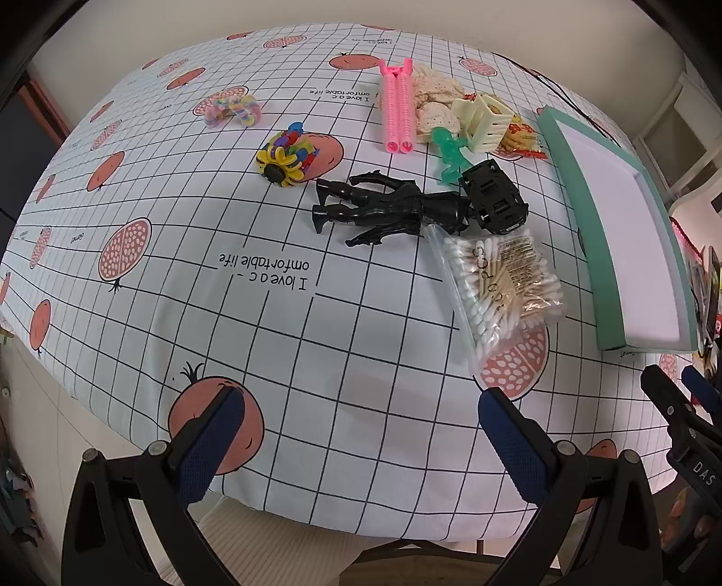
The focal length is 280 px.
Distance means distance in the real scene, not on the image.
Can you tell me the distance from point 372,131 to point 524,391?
0.24 meters

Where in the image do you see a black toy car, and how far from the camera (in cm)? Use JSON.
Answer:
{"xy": [494, 196], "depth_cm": 15.7}

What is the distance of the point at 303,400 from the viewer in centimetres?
15.2

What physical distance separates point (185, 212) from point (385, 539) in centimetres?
28.1

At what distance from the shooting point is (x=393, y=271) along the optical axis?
0.573 ft

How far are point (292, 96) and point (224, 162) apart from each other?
0.12 m

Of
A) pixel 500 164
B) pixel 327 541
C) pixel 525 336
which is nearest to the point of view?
pixel 327 541

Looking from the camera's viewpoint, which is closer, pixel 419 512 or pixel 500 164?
pixel 419 512

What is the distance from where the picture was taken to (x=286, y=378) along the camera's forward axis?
15.5cm

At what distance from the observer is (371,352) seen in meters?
0.16

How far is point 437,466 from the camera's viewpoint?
0.468 feet

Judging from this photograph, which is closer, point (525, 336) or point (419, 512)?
point (419, 512)

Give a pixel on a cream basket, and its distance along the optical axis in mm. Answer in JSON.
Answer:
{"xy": [483, 120], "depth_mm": 174}

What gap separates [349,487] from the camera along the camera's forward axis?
138 mm

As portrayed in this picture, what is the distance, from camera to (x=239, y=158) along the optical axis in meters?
0.20

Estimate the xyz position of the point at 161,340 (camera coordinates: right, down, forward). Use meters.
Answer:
(-0.140, 0.021, 0.158)

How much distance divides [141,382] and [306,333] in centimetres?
13.1

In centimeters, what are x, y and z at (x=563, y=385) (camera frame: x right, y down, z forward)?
(14.7, 5.4, 15.6)

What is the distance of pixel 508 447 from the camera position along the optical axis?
78mm
